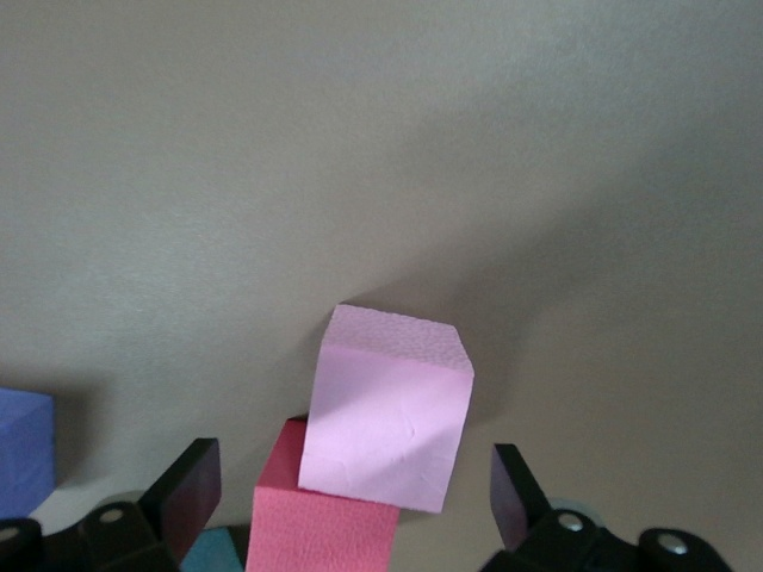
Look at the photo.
The light blue block at (212,551): offset from the fingertips, in the hand frame? -> left: 8.2 centimetres, down: 8.3 centimetres, forward: 7.2 centimetres
What's the horizontal offset of the pink block at (396,374) from the tool tip in this view? -> right: 1.4 centimetres
By how much should the gripper move forward to bring its tips level with the pink block at (396,374)? -> roughly 1.2 centimetres
